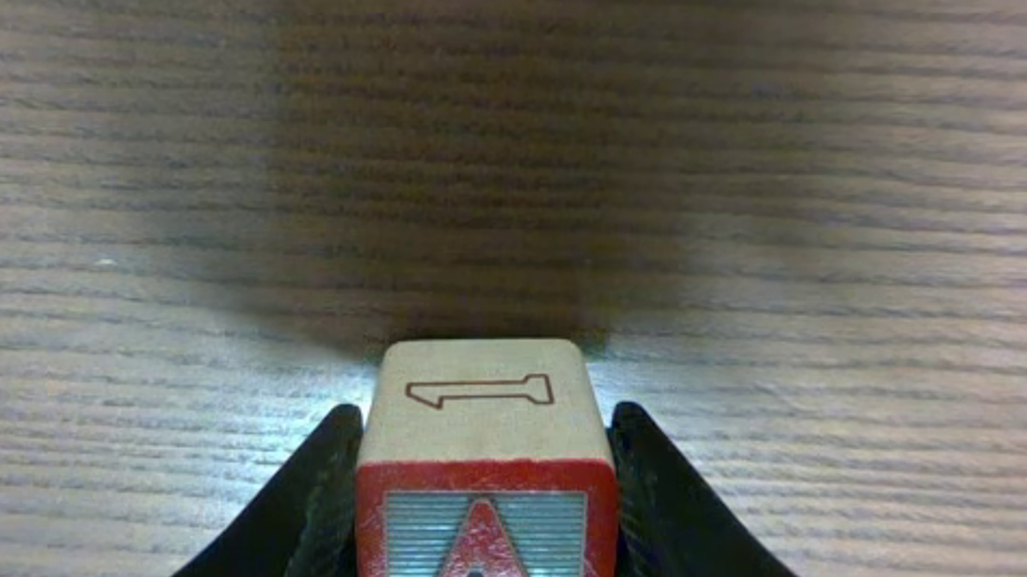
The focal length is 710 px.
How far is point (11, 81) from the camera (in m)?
0.10
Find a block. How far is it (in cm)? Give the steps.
Location: (483, 459)
Edge pixels: (357, 463), (612, 463)
Size in pixels = 612 - 357 = 255 px
Physical size ≈ 2.8 cm
Depth = focal length * physical size / size in pixels = 710 * 2.8 / 255 = 7.8 cm
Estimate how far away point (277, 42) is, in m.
0.10
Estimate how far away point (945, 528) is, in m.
0.12
